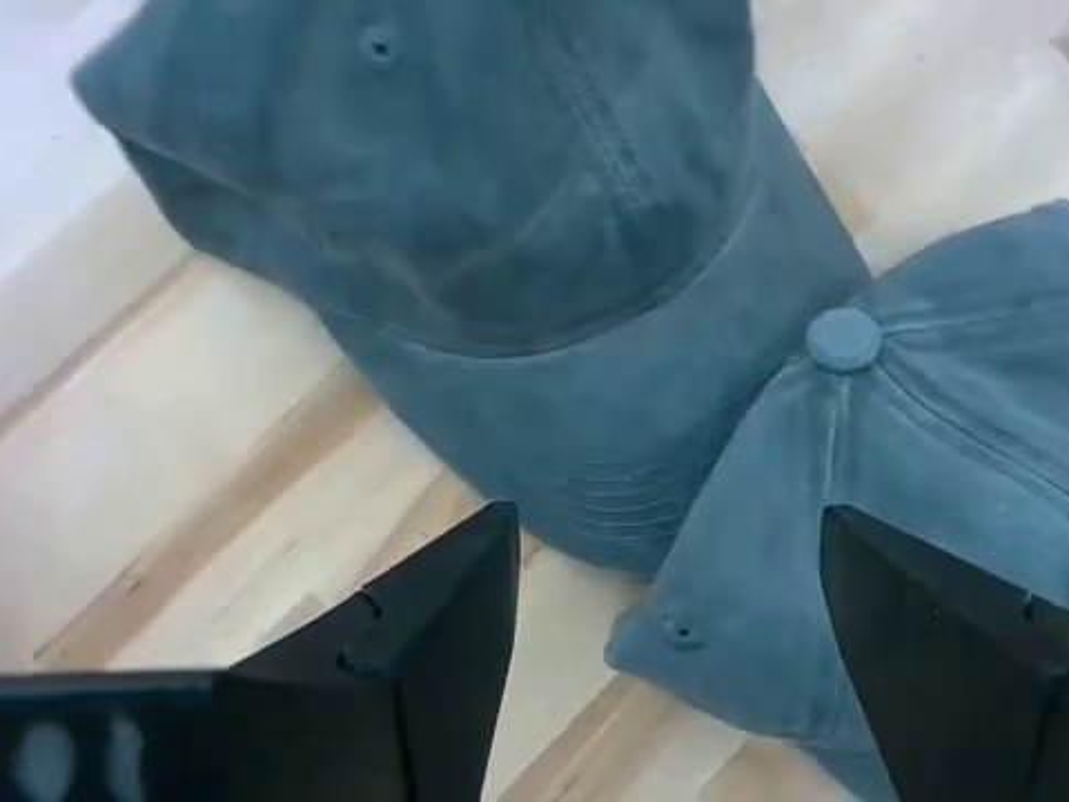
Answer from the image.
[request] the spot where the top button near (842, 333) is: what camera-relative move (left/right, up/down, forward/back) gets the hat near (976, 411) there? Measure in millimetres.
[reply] Left 31 mm, then up 18 mm, then back 0 mm.
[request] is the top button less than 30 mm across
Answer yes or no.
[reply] Yes.
